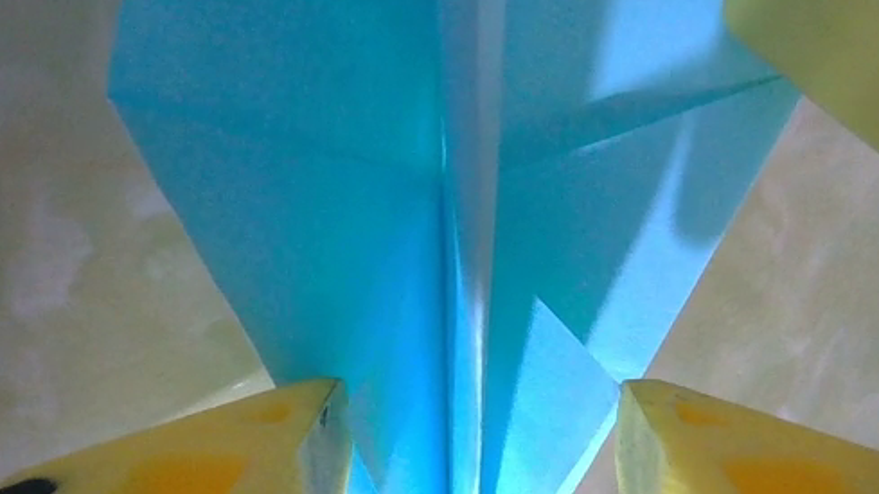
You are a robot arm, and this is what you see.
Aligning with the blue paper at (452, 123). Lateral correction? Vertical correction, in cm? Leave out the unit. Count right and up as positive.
(-0.5, +2.2)

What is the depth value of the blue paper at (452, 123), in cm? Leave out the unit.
11.0

